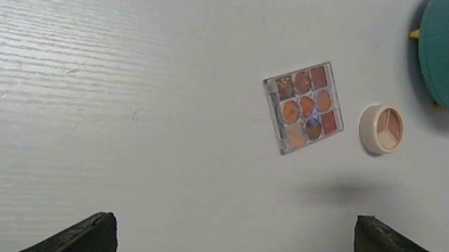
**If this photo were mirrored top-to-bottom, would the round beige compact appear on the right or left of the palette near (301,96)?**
right

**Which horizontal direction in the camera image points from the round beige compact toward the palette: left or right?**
left

